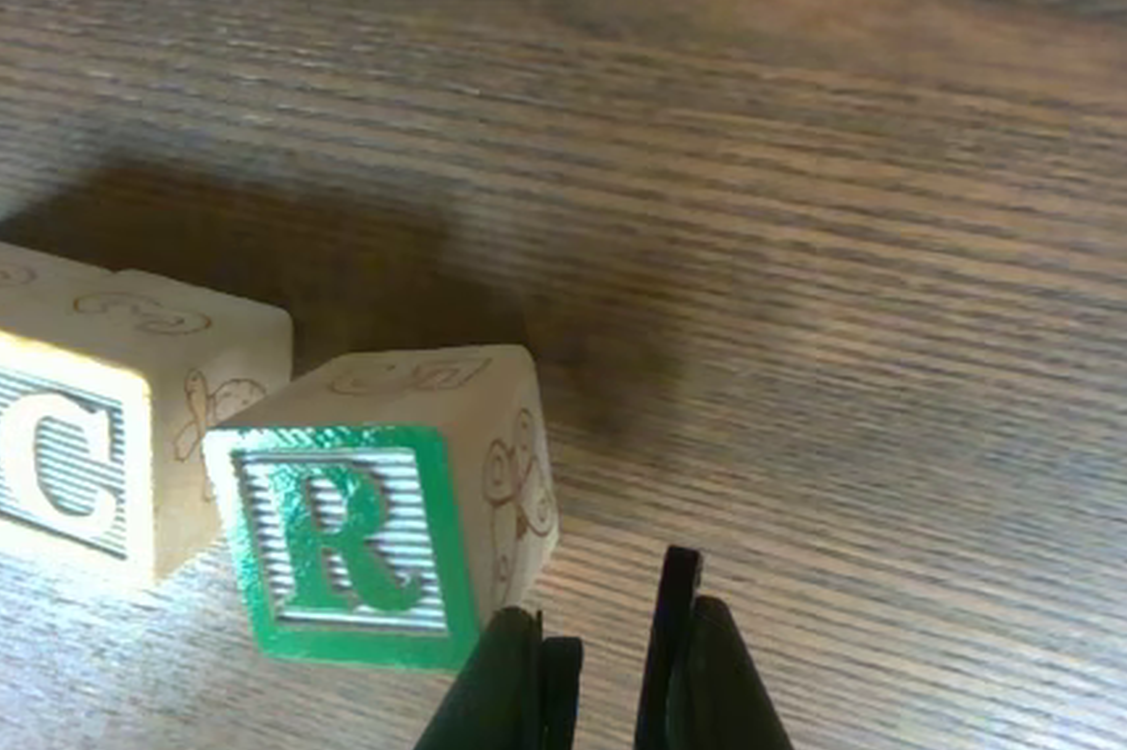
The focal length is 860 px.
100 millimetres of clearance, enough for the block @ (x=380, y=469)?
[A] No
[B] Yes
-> [B] Yes
